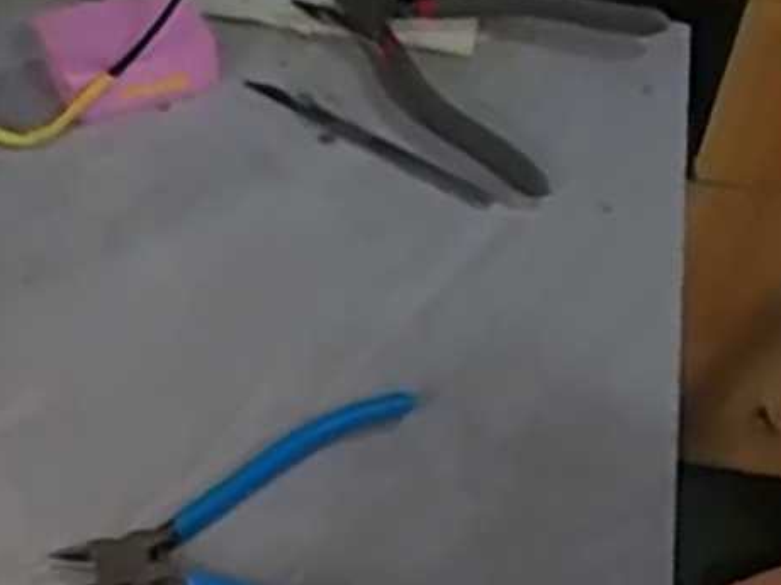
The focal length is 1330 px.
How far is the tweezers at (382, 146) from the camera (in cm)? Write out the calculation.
Edge pixels: (245, 80), (486, 208)
Real span parallel to the image plane ≈ 12.8 cm
Span in pixels = sqrt((486 - 245)^2 + (208 - 80)^2) = 273 px
Depth = focal length * real span / span in pixels = 1330 * 12.8 / 273 = 62.4 cm
